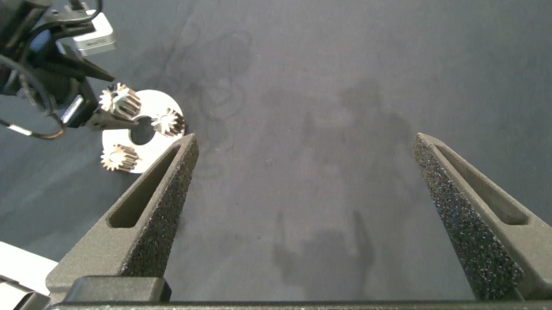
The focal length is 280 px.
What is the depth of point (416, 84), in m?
0.408
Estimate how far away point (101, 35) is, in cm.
33.6
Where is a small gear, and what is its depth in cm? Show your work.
Location: (119, 158)
Edge pixels: (118, 170), (120, 144)
Size in the image = √((120 - 118)² + (170 - 144)²) = 26 px
Actual size ≈ 3.9 cm
Depth = focal length · actual size / size in the image = 280 · 3.9 / 26 = 42.0 cm
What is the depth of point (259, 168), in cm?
41.5
